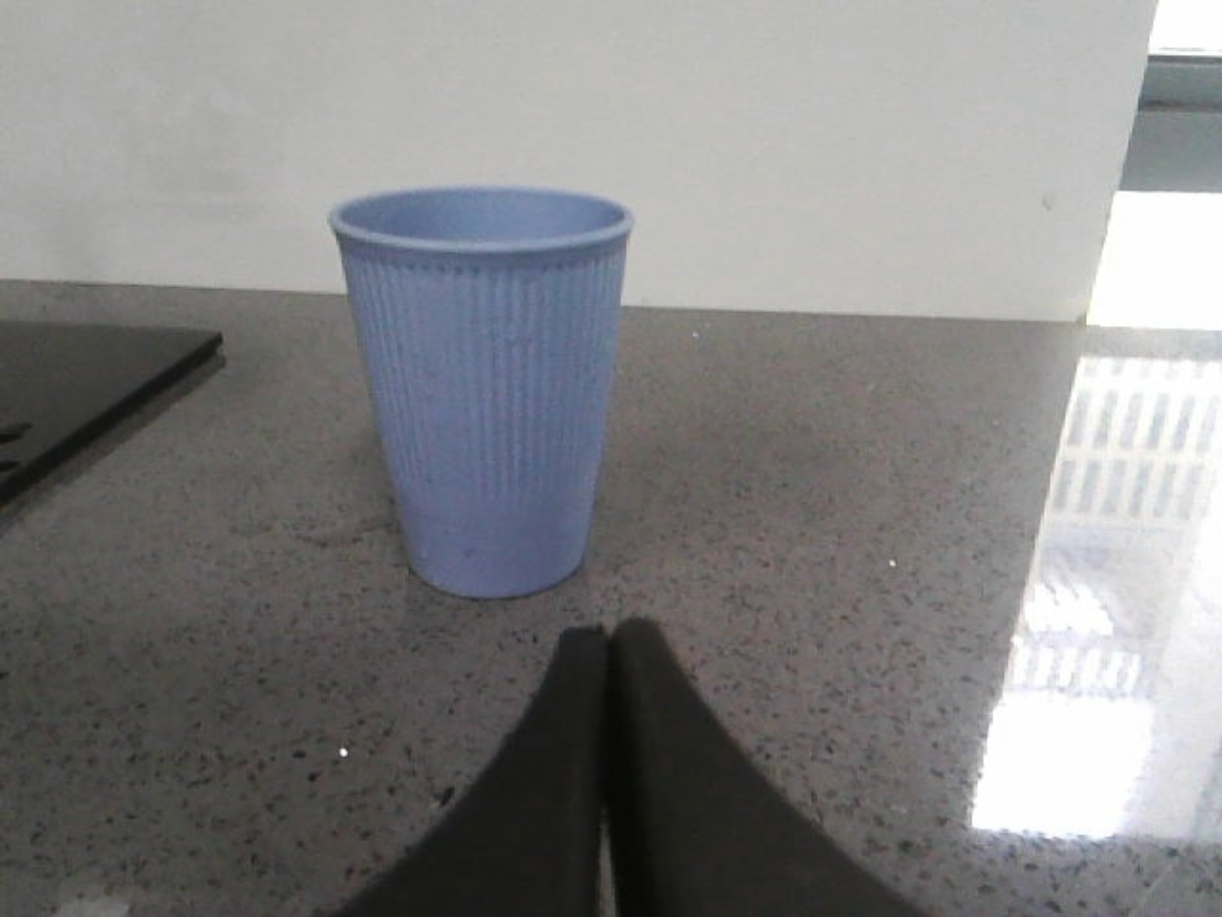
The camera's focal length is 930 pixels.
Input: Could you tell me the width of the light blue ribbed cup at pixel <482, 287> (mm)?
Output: About 66 millimeters.
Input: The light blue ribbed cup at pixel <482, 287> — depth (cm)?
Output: About 22.6 centimeters.
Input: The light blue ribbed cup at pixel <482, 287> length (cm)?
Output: About 12.6 centimeters.
